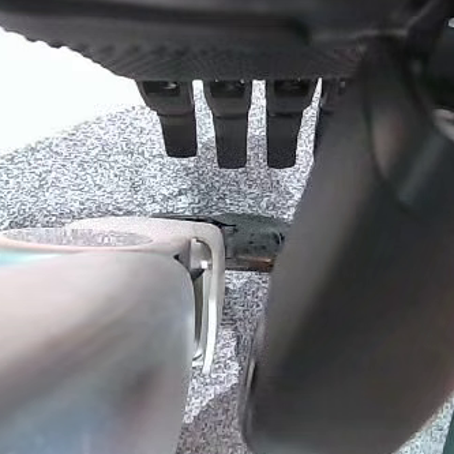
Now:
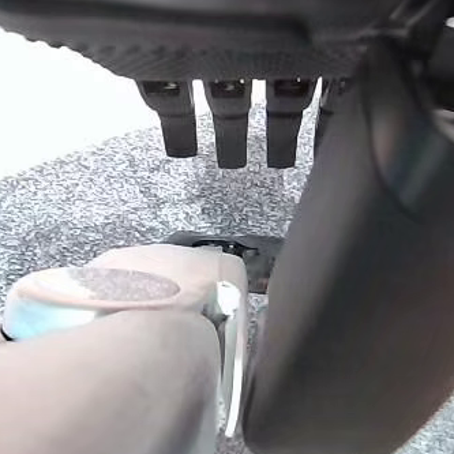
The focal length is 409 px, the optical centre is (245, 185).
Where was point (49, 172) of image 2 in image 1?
[20, 160]
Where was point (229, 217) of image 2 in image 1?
[206, 196]
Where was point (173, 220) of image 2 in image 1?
[150, 203]
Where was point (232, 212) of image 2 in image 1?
[208, 191]
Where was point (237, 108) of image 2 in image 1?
on the gripper
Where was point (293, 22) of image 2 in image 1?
on the gripper
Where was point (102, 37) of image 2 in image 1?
on the gripper
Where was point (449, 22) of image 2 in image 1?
on the gripper
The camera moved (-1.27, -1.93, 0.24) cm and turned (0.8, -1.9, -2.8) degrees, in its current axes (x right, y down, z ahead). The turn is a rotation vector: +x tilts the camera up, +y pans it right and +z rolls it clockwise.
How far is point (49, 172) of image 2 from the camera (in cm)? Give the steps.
In image 1: (20, 160)
Lens distortion: small
Corrected for the turn = (20, 160) rotated by (-0.8, 1.9, 2.8) degrees = (39, 156)
Parallax in y = 156 - 172 = -16 px
Pixels from centre = 156 - 185 = -29 px
Depth = (focal length · move down - pixels from centre · move ahead) / parallax = (409 · (-1.93) - (-29) · 0.24) / (-16) = (-789.37 - (-6.96)) / (-16) = -782.41 / (-16) = 48.9 cm
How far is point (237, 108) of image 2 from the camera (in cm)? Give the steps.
In image 1: it moves with the camera, so can't triangulate
Depth by eye ≈ 15.7 cm
